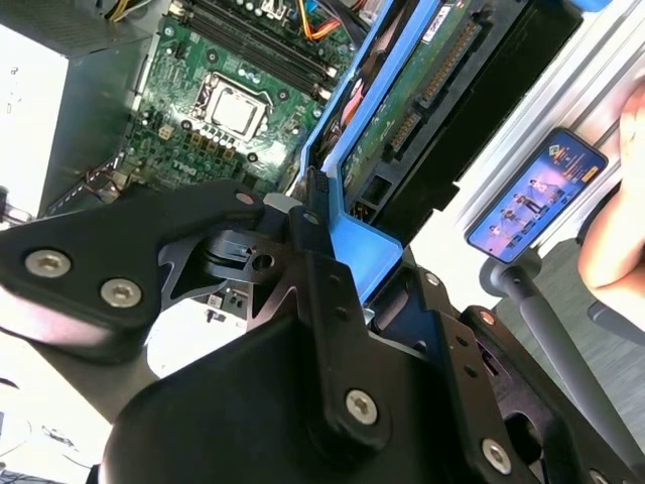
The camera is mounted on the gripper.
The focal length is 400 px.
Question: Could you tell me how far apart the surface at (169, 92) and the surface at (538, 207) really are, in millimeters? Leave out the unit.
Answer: 431

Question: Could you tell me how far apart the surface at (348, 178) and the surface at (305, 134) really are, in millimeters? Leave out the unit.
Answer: 281

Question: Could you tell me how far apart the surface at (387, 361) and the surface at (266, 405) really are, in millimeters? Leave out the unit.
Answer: 30

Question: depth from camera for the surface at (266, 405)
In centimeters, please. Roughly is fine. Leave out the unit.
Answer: 6

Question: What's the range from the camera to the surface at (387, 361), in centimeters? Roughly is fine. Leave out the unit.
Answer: 8

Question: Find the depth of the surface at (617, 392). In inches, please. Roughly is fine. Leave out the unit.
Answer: 77

